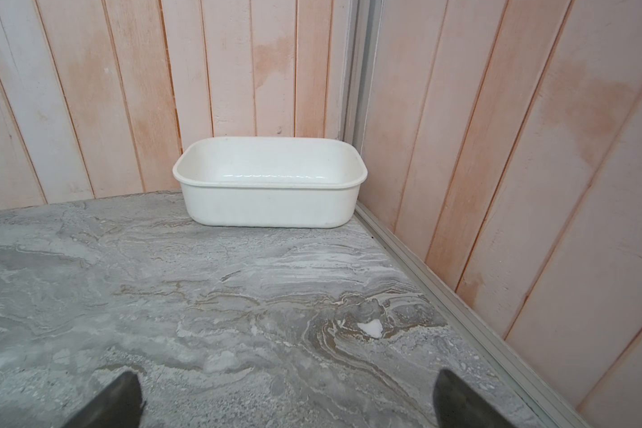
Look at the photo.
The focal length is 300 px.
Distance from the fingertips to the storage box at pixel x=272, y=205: 29 cm.
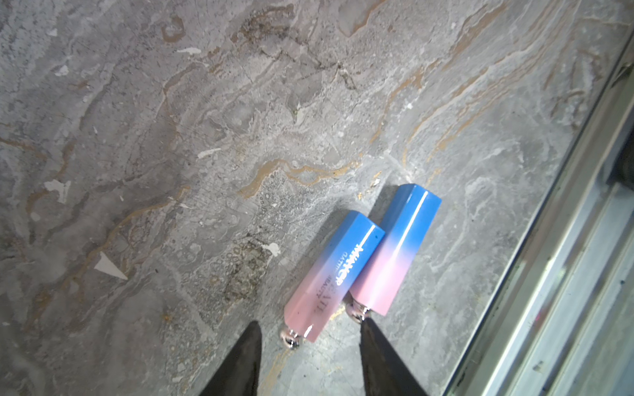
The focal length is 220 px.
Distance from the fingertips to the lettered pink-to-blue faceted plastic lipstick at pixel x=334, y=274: 3 cm.
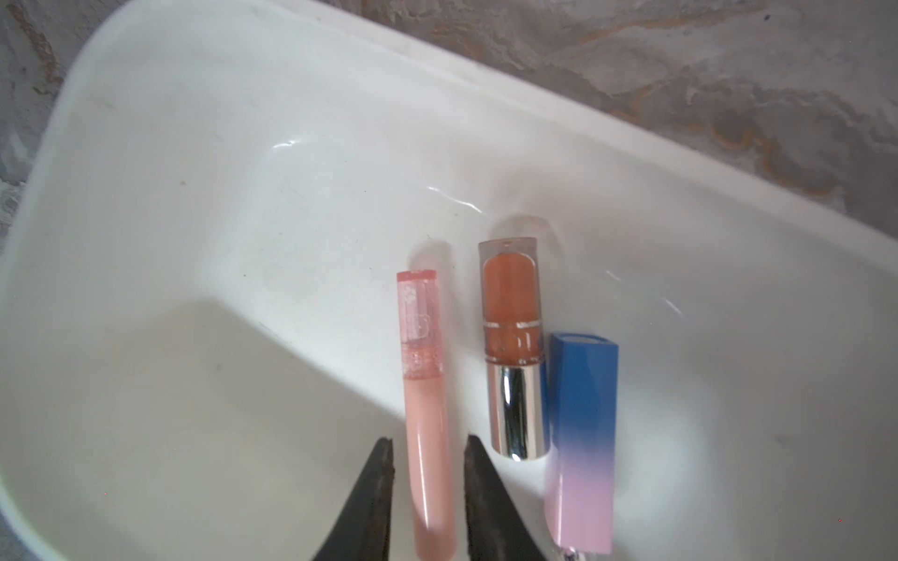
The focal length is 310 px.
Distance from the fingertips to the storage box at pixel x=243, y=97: 13 cm.
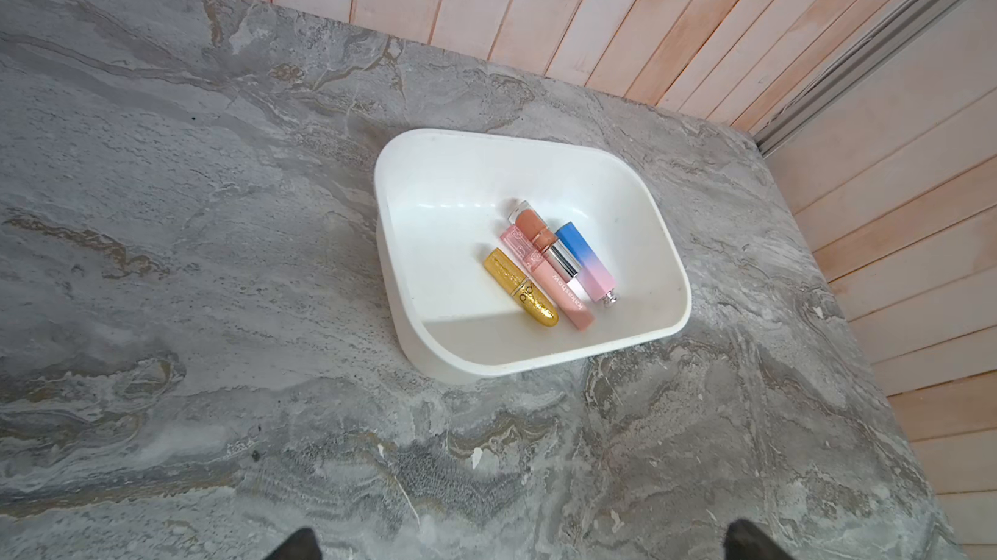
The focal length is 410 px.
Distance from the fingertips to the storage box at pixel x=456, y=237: 26 cm.
